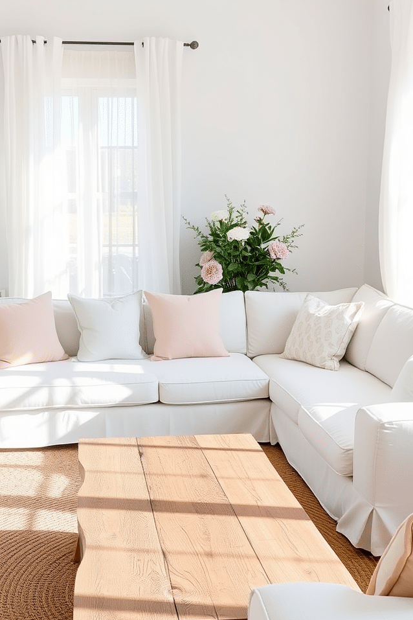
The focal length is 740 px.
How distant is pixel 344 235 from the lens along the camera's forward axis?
218 inches

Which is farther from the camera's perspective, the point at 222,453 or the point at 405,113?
the point at 405,113

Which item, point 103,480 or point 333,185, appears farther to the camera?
point 333,185

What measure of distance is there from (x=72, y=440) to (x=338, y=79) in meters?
3.21

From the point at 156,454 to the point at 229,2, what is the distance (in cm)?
358

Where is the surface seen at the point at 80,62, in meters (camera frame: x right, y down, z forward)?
(-0.87, -1.71, 5.07)

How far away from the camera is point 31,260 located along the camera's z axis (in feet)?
16.6

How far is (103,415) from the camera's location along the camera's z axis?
4.01 meters

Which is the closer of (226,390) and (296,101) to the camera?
(226,390)

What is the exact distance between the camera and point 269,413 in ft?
13.7

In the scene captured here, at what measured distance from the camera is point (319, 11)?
5.30m

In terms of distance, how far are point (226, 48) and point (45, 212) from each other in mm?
1729

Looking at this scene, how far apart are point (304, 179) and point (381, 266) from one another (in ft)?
3.50

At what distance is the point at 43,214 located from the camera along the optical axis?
16.5 feet

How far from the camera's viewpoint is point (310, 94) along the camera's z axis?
538 cm

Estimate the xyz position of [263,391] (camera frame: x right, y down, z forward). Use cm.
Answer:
(31, 45, 413)

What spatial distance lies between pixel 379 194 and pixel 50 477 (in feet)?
9.47

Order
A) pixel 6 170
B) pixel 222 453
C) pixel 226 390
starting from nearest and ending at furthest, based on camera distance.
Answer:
1. pixel 222 453
2. pixel 226 390
3. pixel 6 170

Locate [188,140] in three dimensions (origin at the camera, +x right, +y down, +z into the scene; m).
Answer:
(-0.13, -1.21, 5.28)

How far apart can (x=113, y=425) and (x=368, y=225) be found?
255cm

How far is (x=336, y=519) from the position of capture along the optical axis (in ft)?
10.6

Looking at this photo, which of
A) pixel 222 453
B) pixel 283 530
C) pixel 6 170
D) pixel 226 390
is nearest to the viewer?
pixel 283 530

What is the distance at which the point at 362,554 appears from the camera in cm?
296
